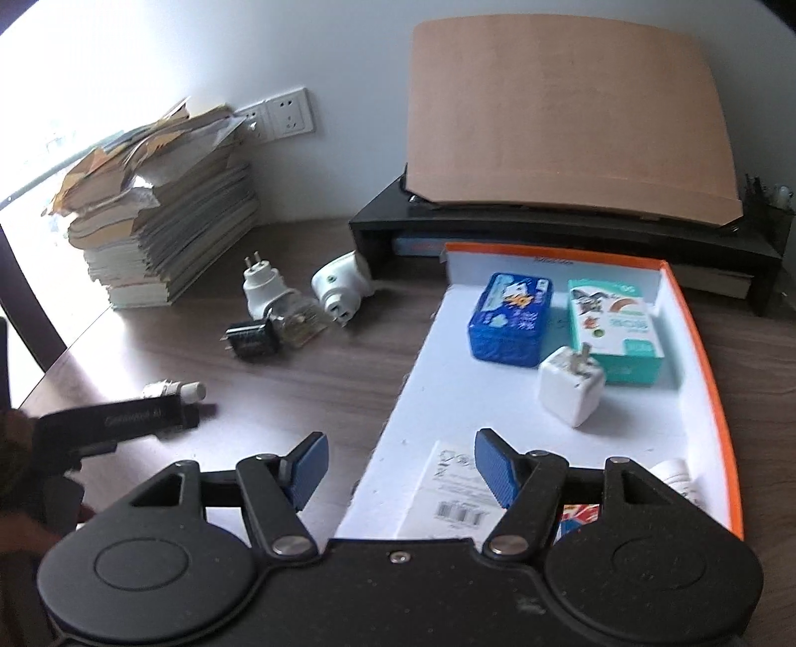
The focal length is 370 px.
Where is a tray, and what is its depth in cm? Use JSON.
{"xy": [716, 398], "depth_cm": 17.0}
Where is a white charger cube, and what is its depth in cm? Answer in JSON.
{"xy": [572, 393], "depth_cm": 21.6}
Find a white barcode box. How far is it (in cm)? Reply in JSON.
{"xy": [457, 490], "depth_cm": 19.1}
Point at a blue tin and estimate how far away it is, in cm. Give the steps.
Pixel: (512, 318)
Endpoints: (473, 312), (546, 325)
Apparent span = sqrt((546 - 473)^2 + (325 - 312)^2) = 74 px
Physical span: about 5.9 cm
Distance from the camera = focal length * physical span / apparent span = 370 * 5.9 / 74 = 29.5 cm
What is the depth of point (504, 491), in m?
0.095
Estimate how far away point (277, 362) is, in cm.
34.9
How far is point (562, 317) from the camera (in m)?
0.315
